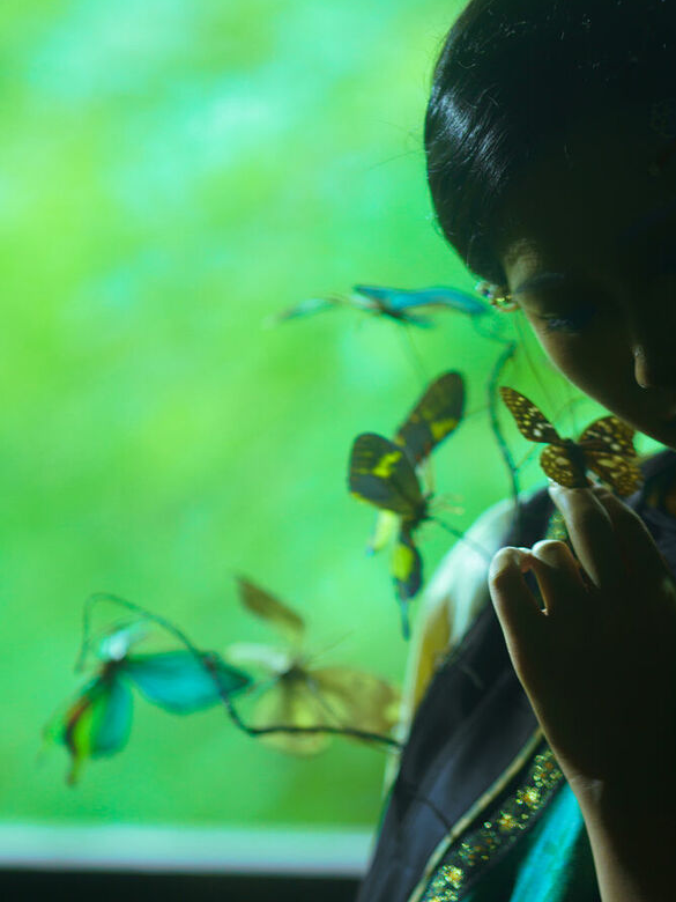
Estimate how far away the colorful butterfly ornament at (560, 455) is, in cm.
189.0
